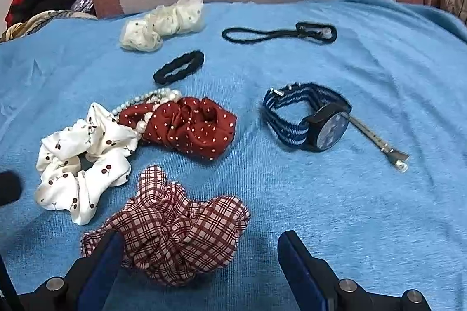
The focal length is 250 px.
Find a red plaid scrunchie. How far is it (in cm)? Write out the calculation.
Location: (175, 227)
Endpoints: (119, 210), (234, 256)
Size in the image = √((234 − 119)² + (256 − 210)²) = 124 px
Real size ≈ 6.1 cm
Depth = focal length × real size / size in the image = 250 × 6.1 / 124 = 12.3 cm
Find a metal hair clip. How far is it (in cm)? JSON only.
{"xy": [382, 144], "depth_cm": 16.9}
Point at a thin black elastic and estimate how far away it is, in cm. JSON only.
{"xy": [279, 33], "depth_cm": 28.5}
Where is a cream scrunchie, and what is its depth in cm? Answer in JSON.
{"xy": [163, 23], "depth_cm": 30.0}
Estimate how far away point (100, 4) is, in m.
0.484
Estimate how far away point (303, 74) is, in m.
0.232
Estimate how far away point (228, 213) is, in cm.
11.7
